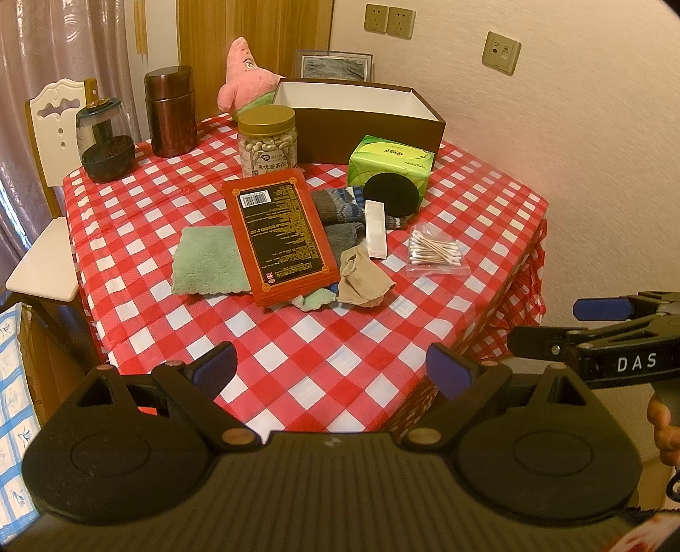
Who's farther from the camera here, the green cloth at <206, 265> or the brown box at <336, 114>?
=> The brown box is the farther one.
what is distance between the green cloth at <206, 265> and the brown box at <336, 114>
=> Just about 36.4 cm.
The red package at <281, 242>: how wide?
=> My estimate is 10.7 cm.
